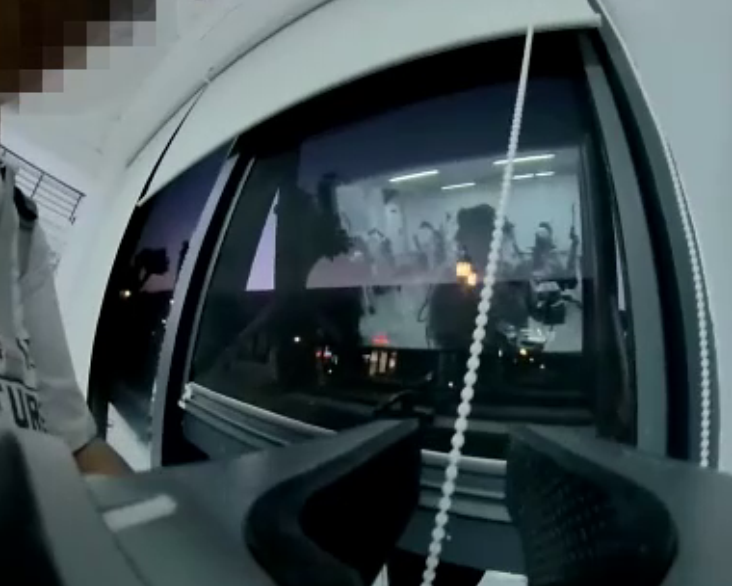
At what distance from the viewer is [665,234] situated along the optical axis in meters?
0.18

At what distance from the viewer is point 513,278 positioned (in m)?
0.31

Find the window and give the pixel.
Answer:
(420, 276)

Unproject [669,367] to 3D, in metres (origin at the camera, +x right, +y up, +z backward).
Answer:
(0.274, -0.076, -0.171)

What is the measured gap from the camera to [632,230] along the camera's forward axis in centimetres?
21.9

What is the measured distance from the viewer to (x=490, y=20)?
377mm

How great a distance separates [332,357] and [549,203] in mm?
369

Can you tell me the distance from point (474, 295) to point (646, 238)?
0.21m

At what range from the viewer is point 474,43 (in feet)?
1.31

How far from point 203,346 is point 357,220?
0.43 meters

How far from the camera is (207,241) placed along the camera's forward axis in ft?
2.18

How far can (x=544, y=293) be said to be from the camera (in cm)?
28.7

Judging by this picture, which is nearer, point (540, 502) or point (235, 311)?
point (540, 502)

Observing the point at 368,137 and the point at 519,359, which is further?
the point at 368,137

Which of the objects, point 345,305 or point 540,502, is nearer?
point 540,502

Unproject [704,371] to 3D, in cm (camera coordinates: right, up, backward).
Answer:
(27.5, -7.3, -13.4)

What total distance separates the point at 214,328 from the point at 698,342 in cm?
76.0

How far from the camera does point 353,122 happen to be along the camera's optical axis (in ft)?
1.85
